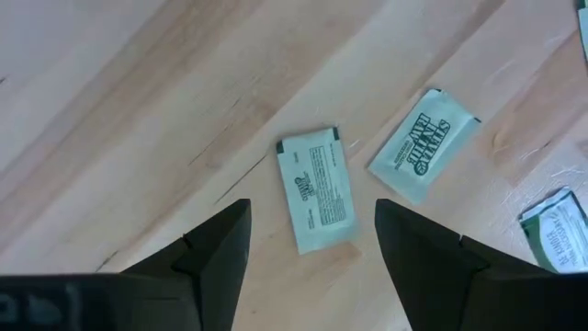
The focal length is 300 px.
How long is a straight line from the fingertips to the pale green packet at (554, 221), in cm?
Approximately 17.5 centimeters.
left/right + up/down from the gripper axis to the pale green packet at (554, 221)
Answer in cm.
Right 15.5 centimeters, then down 4.2 centimeters.
